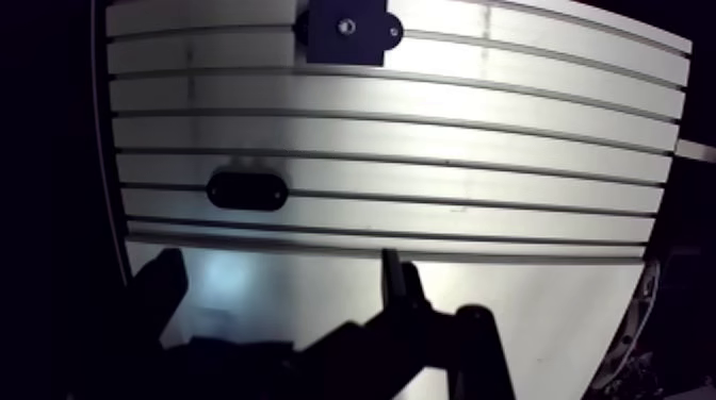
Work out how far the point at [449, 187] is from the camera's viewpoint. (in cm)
Approx. 50 centimetres
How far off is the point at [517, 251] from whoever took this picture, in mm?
Approx. 533 millimetres
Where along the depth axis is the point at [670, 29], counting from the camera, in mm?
Approx. 396 millimetres
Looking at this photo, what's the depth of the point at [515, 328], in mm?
Approx. 574 millimetres
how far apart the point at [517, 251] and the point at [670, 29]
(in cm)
Approx. 40 centimetres
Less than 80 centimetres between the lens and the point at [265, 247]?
Yes
